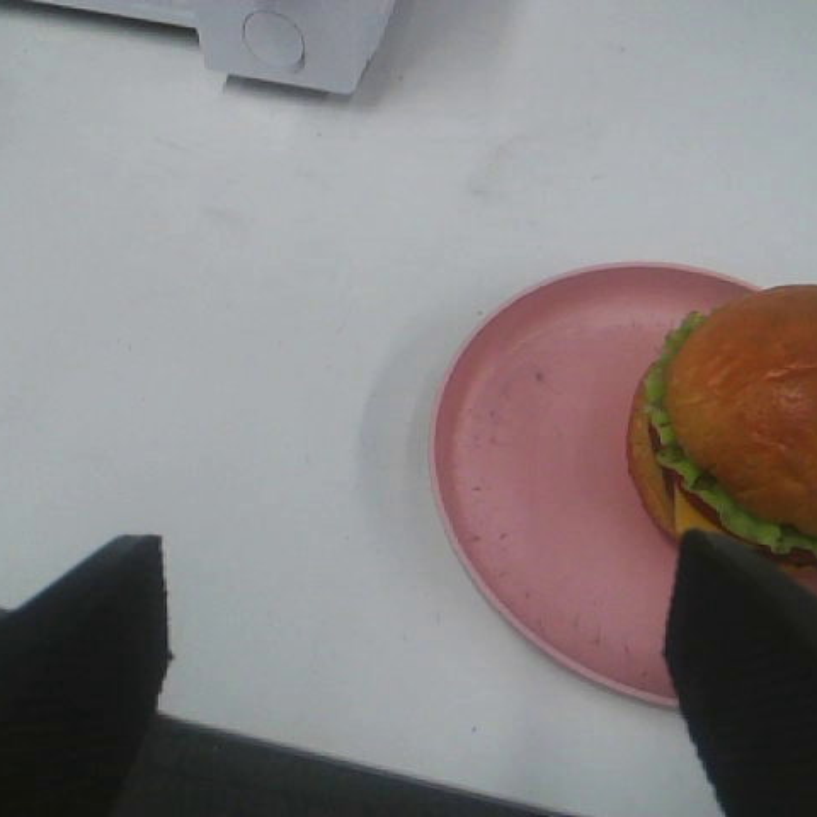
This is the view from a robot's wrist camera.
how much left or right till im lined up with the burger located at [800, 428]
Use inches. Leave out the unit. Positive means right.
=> +5
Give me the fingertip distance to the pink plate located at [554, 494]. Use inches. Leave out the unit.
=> 10
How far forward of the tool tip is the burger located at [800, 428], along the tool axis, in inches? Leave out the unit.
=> 6
